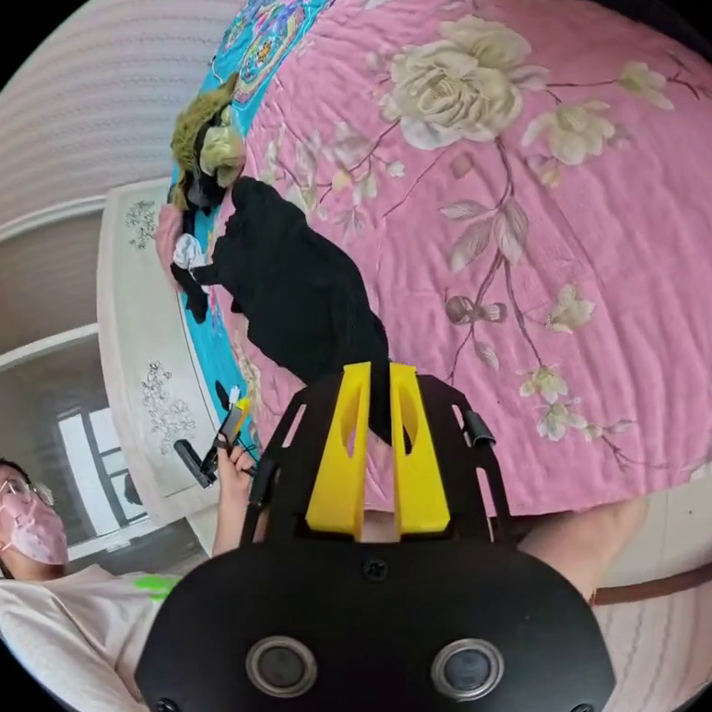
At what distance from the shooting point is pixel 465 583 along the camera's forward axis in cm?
3.7

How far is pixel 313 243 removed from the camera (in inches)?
12.95

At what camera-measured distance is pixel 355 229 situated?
28.8cm

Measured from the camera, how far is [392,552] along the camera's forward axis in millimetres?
46

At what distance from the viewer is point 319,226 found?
1.092 ft

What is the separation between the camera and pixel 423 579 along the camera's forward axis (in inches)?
1.56

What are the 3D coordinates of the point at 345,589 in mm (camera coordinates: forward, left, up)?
(39, 3, -46)

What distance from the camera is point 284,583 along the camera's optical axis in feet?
0.131

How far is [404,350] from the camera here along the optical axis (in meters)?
0.269

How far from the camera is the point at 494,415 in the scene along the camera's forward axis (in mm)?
203

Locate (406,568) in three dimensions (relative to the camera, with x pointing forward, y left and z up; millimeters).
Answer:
(42, -10, -44)
